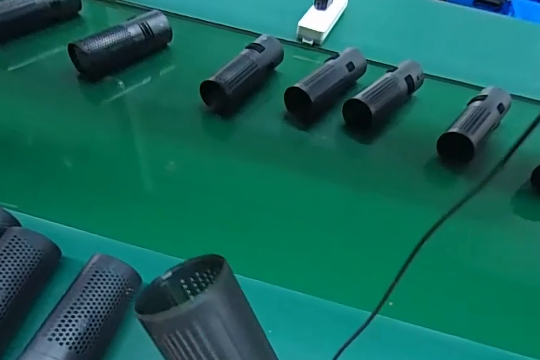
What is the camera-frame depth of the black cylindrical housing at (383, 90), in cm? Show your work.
Edge pixels: (346, 124), (422, 69)
Actual size across the view ~ 15.4 cm
Size in the image = sqrt((422 - 346)**2 + (124 - 69)**2) = 94 px
Focal length ~ 410 px
Distance from the camera = focal length * actual size / size in the image = 410 * 15.4 / 94 = 67.2 cm
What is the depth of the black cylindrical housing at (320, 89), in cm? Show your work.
Edge pixels: (287, 111), (364, 56)
Actual size across the view ~ 15.5 cm
Size in the image = sqrt((364 - 287)**2 + (111 - 56)**2) = 95 px
Distance from the camera = focal length * actual size / size in the image = 410 * 15.5 / 95 = 66.9 cm
